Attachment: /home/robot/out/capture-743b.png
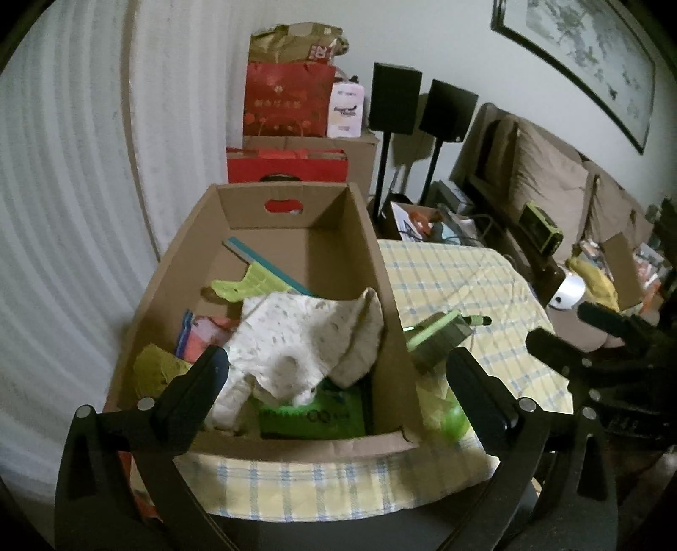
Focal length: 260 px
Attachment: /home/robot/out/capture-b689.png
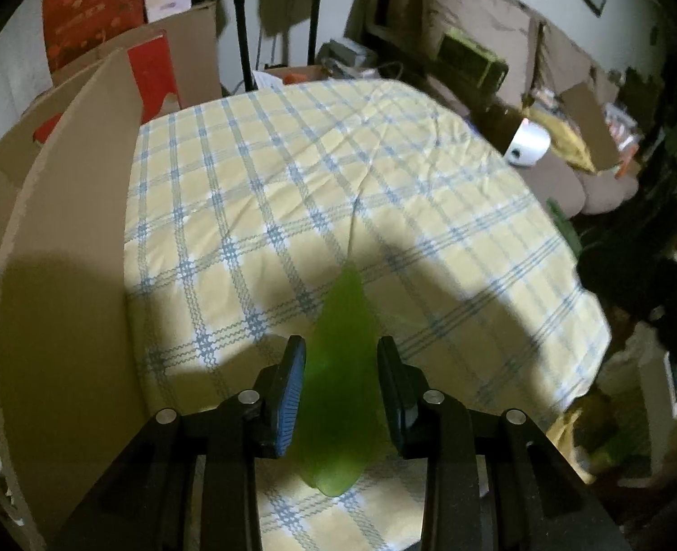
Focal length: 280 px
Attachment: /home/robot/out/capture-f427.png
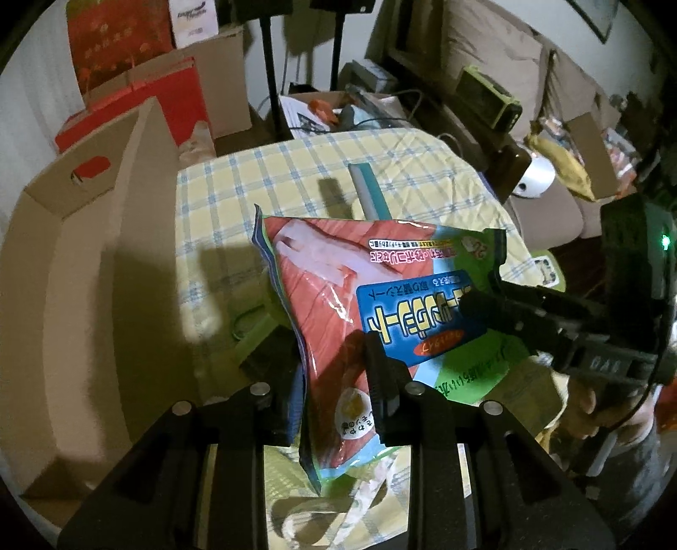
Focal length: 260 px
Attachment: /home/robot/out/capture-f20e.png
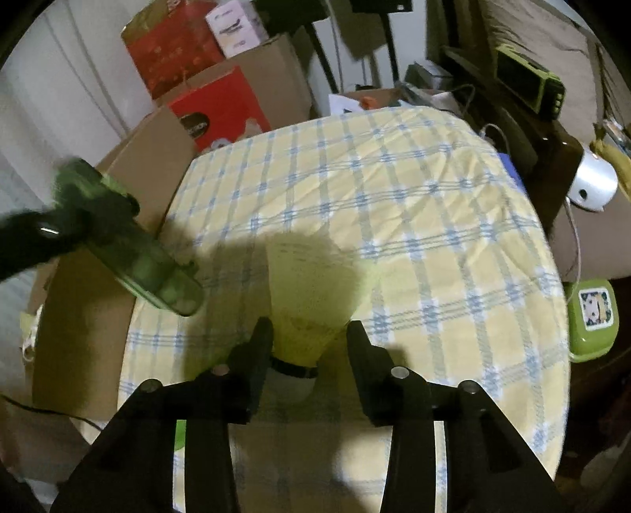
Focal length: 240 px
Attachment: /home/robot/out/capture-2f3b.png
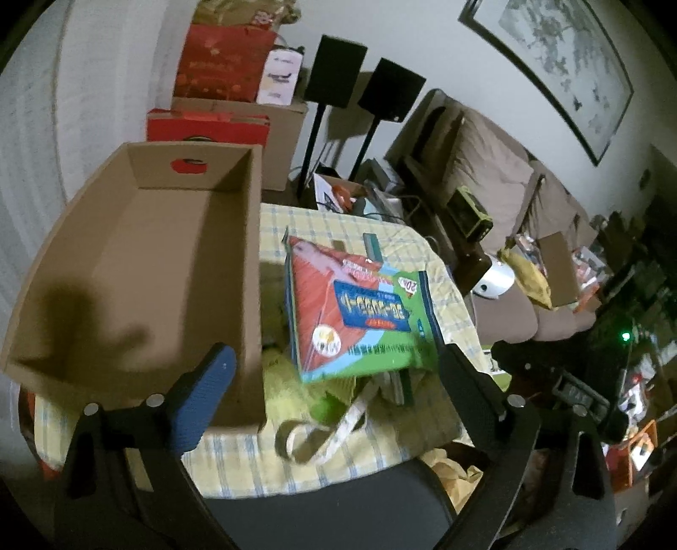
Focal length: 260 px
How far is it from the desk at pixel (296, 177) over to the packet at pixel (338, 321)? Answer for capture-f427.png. 7.2 inches
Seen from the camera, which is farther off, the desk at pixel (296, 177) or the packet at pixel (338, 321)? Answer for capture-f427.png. The desk is the farther one.
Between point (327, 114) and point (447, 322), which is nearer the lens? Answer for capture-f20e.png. That would be point (447, 322).
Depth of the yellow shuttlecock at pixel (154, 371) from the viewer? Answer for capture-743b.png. It's about 6.0 inches away.
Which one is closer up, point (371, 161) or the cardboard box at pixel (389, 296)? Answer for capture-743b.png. Looks like the cardboard box at pixel (389, 296).
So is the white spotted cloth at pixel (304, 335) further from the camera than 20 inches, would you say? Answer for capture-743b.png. Nope
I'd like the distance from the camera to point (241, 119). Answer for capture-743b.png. 21.5 inches.
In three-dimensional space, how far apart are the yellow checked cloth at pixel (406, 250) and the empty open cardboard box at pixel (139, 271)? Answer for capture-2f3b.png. They're about 16.6 inches apart.
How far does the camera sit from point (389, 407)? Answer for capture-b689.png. I'd estimate 3.3 inches.
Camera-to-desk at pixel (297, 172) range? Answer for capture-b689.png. Roughly 7.5 inches from the viewpoint.
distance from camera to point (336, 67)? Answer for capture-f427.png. It's about 26.9 inches away.
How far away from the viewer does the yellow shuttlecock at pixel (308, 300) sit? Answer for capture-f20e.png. 4.1 inches.
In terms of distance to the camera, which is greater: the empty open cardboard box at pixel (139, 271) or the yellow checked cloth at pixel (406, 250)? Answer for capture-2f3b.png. My answer is the yellow checked cloth.
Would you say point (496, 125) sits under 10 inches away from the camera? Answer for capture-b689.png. Nope
